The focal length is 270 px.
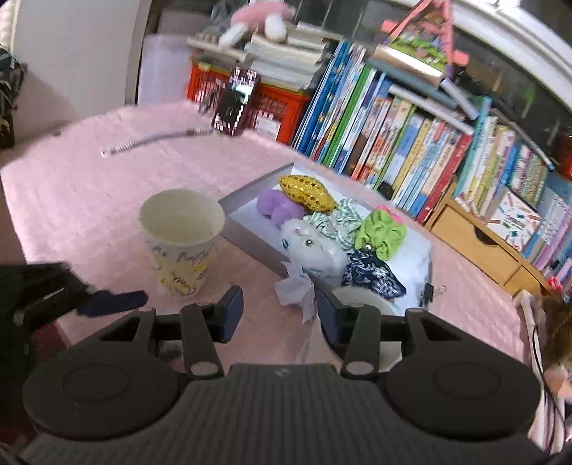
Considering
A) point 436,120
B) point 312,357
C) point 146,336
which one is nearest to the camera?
point 146,336

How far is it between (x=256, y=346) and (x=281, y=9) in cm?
71.7

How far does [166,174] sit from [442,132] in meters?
0.551

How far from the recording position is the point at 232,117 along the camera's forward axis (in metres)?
0.580

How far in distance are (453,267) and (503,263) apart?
15.9 centimetres

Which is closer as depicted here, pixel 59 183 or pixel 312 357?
pixel 312 357

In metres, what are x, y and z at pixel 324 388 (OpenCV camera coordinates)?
(0.009, 0.034, 0.050)

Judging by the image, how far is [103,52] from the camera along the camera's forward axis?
1.318ft

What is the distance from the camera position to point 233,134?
592 mm

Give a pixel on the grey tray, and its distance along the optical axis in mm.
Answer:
[250,239], 307 mm

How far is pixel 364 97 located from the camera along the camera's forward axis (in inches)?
20.43

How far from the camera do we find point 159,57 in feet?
1.808

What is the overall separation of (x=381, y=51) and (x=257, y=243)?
0.507m

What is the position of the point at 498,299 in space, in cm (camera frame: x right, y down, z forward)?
(45.5, 15.0, 41.3)

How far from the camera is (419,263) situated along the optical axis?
359 millimetres

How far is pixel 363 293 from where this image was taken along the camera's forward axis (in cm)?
20.3

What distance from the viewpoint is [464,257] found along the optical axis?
49.4cm

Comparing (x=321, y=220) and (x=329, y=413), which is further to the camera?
(x=321, y=220)
